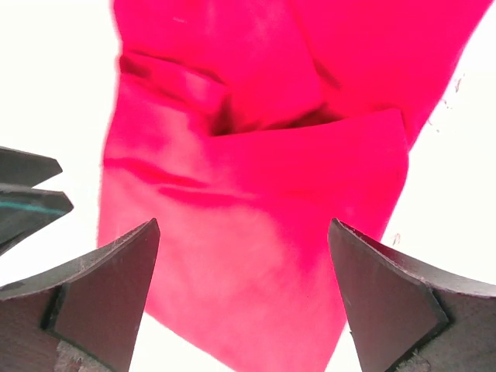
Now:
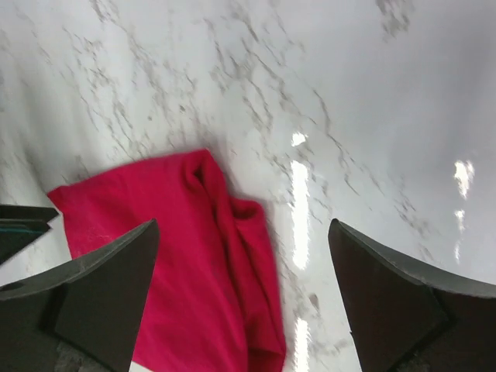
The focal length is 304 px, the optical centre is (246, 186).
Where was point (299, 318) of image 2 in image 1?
hidden
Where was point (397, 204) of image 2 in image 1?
out of view
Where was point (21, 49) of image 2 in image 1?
out of view
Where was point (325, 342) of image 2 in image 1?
hidden
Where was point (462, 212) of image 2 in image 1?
out of view
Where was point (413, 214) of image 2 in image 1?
out of view
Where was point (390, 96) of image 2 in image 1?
out of view
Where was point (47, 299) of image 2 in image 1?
on the gripper
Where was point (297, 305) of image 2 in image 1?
hidden
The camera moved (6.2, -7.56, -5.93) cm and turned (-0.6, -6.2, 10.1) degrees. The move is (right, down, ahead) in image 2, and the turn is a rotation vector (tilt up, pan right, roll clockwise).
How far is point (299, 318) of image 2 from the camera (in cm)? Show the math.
Same point in image 1: hidden, so can't triangulate
Depth ~ 24.4 cm
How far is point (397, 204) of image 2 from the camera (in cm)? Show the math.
Same point in image 1: out of view, so can't triangulate
Depth ~ 18.2 cm
